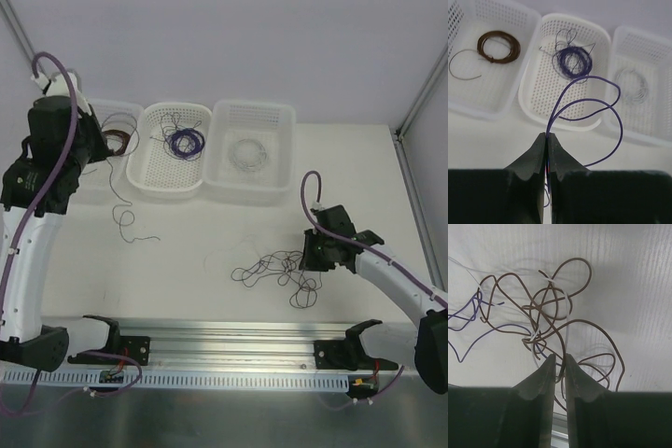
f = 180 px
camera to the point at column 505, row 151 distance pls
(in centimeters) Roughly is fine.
50 centimetres

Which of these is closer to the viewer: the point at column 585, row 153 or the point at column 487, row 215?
the point at column 487, row 215

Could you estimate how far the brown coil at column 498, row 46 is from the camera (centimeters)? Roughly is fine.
59 centimetres

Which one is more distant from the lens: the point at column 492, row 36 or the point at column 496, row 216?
the point at column 492, row 36

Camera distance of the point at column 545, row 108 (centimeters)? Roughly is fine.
56 centimetres

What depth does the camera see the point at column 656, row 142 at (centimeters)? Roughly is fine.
50 centimetres

